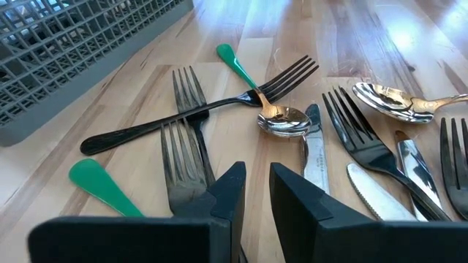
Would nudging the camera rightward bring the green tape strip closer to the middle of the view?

No.

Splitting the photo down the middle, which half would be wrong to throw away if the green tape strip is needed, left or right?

Left.

